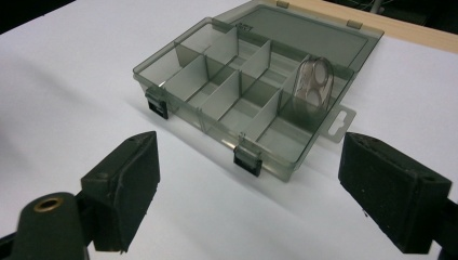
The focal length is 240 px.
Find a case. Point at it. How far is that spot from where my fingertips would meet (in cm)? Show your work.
Where the fingertips would meet: at (247, 143), depth ≈ 11.2 cm
Case: at (238, 92), depth ≈ 26.2 cm
Ahead = object depth − fingertip depth = 26.2 − 11.2 = 15.0 cm
Right of the fingertips ≈ 0.2 cm
Down from the fingertips ≈ -4.8 cm
Total distance = √(ahead² + right² + down²) = √(15.0² + 0.2² + (-4.8)²) = 15.8 cm
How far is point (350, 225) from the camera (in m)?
0.189
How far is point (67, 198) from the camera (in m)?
0.061
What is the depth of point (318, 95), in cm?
23.0
